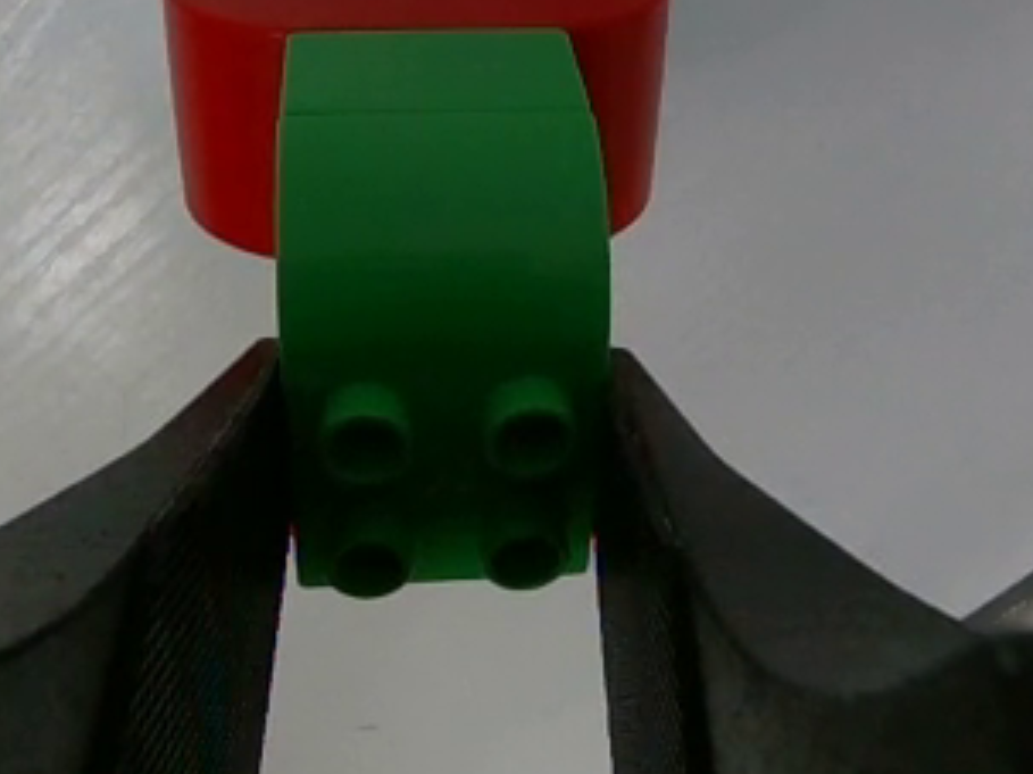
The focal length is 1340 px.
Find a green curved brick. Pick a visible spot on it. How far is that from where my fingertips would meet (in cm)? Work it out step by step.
Where the fingertips would meet: pixel (446, 365), depth ≈ 14.9 cm
Green curved brick: pixel (441, 165), depth ≈ 13.0 cm
Ahead = object depth − fingertip depth = 13.0 − 14.9 = -1.9 cm
Right of the fingertips ≈ 0.0 cm
Down from the fingertips ≈ -2.2 cm
Straight-line distance = √(ahead² + right² + down²) = √((-1.9)² + 0.0² + (-2.2)²) = 2.9 cm
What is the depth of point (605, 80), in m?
0.159
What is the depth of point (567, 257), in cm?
12.6
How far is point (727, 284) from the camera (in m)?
0.227
